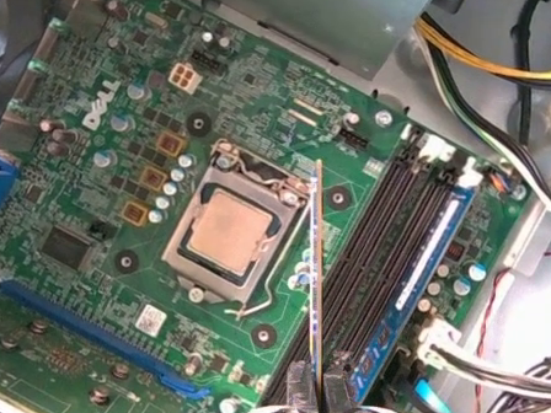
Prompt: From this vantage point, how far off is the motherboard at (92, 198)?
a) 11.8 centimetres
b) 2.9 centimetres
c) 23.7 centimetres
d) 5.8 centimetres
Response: c)

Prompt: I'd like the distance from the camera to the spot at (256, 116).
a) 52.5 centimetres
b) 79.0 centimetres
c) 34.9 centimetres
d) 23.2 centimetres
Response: d)

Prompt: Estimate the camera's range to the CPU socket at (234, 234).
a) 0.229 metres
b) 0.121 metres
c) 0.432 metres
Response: a)

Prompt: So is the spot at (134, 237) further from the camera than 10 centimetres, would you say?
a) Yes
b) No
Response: a)

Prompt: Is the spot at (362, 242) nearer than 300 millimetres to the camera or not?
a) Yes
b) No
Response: a)

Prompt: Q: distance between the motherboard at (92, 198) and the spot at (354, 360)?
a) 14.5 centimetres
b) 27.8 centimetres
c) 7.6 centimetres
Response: a)

